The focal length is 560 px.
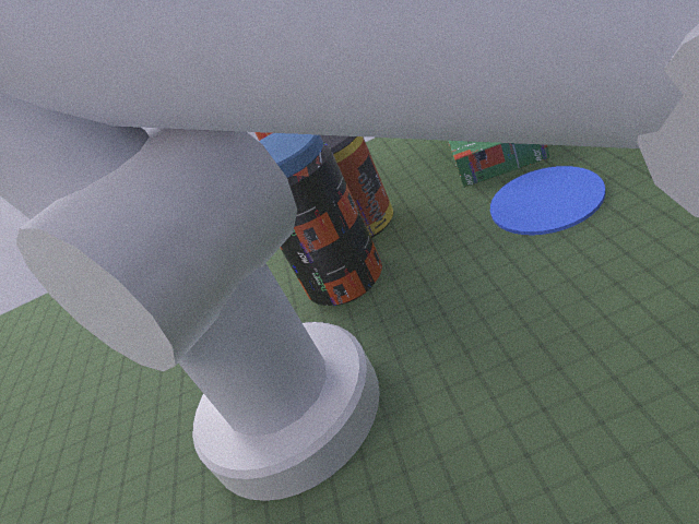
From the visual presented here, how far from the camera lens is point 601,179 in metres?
0.514

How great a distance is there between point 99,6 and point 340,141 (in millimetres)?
291

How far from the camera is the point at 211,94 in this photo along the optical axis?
0.273 meters

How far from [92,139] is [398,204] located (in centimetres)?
37.6

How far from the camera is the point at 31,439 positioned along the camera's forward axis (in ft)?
1.797

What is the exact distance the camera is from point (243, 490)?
382 millimetres

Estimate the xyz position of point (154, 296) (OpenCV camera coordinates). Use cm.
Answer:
(-9.5, 1.7, 27.4)

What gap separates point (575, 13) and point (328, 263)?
0.979 feet

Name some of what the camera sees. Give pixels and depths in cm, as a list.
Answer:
- coaster (547, 200): 52.0 cm
- jar (323, 223): 46.9 cm

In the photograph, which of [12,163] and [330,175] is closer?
[12,163]

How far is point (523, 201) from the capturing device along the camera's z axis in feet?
1.750

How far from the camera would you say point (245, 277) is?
335 mm

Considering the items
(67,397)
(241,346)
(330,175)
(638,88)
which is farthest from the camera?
(67,397)

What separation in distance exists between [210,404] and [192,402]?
0.244ft

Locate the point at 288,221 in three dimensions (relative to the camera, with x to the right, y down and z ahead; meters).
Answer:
(-0.038, -0.026, 0.352)

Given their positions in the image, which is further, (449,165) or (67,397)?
(449,165)

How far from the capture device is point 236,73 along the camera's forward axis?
26.4 centimetres

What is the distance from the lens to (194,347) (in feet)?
1.108
